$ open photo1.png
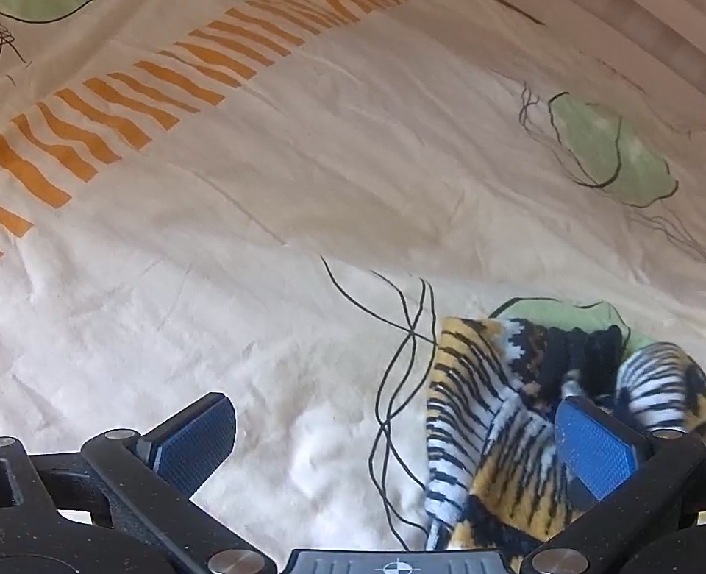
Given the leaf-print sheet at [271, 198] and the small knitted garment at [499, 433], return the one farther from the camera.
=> The more distant is the leaf-print sheet.
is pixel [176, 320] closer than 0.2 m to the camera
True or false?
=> False.
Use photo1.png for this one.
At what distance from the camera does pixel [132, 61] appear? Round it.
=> 0.43 m.
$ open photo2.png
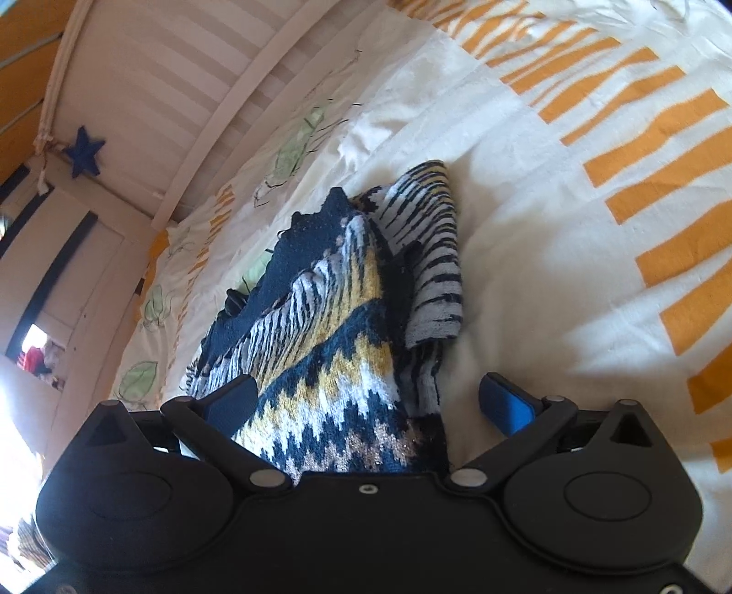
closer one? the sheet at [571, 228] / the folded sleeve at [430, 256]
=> the sheet
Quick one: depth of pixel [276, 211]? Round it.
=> Depth: 0.49 m.
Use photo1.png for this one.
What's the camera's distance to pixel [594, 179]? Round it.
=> 0.61 m, roughly.
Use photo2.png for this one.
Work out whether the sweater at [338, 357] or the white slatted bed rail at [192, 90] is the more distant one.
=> the white slatted bed rail
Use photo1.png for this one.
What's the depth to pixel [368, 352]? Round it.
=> Somewhere near 0.31 m.
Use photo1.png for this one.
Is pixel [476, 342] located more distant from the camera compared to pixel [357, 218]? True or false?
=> False.
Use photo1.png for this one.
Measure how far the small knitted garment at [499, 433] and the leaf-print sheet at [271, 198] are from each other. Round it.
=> approx 0.21 m
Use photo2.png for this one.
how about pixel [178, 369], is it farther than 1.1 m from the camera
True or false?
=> False.
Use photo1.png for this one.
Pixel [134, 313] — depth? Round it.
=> Close to 0.27 m.
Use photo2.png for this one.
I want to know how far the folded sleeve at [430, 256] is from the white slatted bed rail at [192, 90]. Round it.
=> Approximately 1.16 m.
